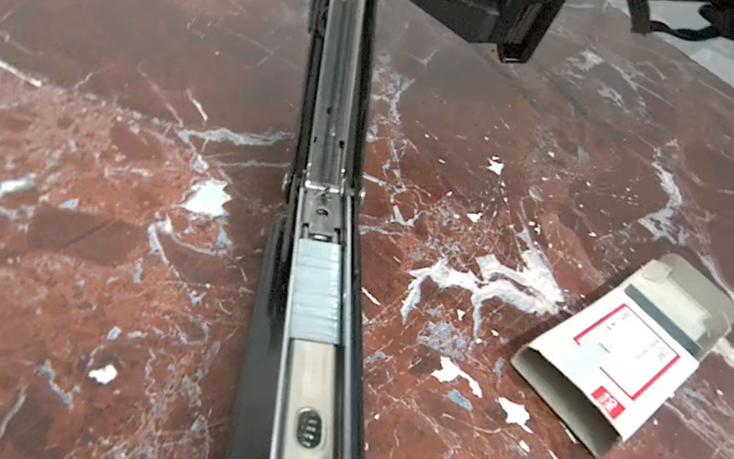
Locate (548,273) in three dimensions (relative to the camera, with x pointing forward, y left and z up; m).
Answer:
(0.251, -0.075, -0.019)

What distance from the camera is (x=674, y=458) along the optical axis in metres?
0.201

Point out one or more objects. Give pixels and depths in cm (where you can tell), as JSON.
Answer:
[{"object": "box", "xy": [625, 364], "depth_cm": 20.8}, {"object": "staples", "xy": [318, 292]}]

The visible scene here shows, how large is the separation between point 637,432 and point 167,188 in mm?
182

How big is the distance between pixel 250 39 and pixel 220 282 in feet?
0.527

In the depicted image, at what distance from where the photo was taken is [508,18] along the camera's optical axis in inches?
10.88

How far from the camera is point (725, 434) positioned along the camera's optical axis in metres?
0.222

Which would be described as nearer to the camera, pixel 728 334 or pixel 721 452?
pixel 721 452

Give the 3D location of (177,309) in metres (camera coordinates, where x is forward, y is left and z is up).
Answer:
(0.160, 0.057, -0.022)

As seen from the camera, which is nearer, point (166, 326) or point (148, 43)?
point (166, 326)

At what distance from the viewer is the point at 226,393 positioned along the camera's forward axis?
0.148 metres

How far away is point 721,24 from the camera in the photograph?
313 millimetres

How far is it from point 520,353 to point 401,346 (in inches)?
1.72

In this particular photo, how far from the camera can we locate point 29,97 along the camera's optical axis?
20.0cm

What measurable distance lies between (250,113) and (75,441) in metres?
0.158

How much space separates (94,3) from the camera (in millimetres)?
262

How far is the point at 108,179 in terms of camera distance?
0.613ft

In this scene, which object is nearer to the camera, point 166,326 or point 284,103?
point 166,326
